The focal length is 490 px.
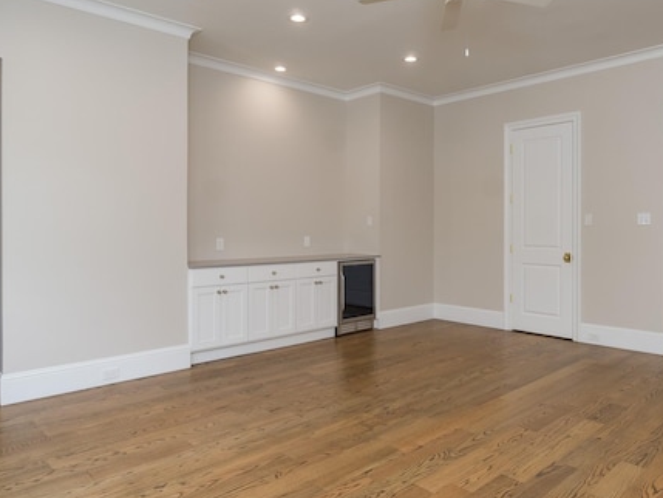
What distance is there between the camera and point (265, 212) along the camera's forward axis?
577 cm

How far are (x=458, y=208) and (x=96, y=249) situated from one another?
419cm

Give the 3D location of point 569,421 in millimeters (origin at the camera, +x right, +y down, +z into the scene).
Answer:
(1548, 1119, 3083)

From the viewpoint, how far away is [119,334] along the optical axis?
4.19m

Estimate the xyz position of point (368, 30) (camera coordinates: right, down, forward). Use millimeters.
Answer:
(333, -1906, 4260)

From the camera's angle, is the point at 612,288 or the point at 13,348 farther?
the point at 612,288

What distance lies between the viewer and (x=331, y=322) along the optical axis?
18.6 feet

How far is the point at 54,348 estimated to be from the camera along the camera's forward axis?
3.92 m

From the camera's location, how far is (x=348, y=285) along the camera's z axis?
19.0 feet

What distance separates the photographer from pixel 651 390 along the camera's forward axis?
11.7 ft

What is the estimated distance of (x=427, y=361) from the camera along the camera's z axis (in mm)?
4582

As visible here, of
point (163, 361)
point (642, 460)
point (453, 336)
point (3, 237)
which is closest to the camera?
point (642, 460)

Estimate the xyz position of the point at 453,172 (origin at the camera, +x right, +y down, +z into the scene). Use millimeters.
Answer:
(1626, -1015, 6388)

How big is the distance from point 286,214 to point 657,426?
13.9 ft

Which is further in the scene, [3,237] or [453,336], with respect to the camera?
[453,336]

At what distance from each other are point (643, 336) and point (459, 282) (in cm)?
226

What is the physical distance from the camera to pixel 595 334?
500 centimetres

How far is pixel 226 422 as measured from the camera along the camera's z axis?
3.31 meters

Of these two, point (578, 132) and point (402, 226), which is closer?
point (578, 132)

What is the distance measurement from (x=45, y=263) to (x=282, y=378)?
196cm

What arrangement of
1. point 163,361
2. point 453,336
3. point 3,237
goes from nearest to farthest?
1. point 3,237
2. point 163,361
3. point 453,336

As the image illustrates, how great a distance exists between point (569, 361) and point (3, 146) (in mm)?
4886

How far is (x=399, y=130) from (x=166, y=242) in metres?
3.23
